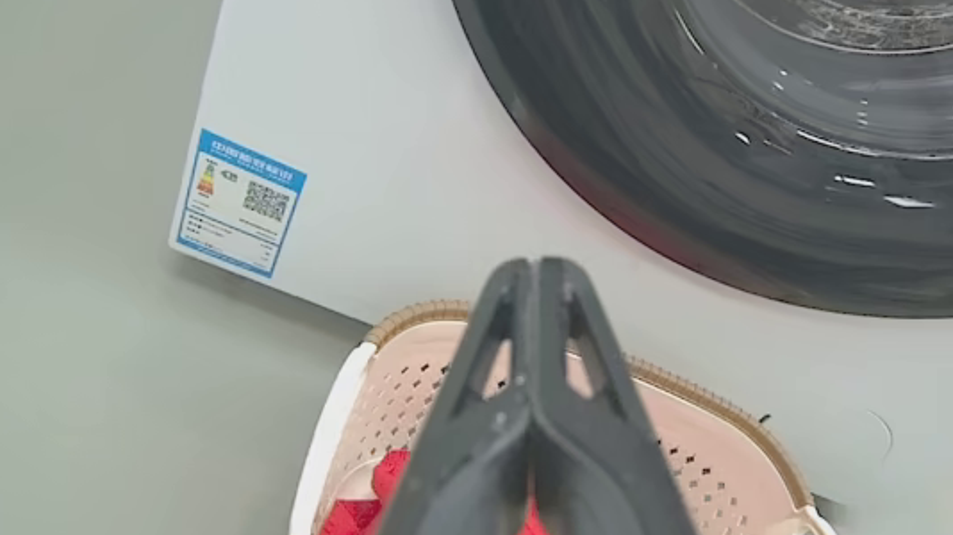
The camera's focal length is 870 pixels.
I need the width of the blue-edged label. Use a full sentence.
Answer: The width across the blue-edged label works out to 2.8 inches.
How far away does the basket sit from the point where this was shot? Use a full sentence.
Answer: The basket sits 22.3 inches from the camera.
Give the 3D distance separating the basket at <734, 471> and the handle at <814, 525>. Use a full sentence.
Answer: The actual distance between the basket at <734, 471> and the handle at <814, 525> is close to 2.4 inches.
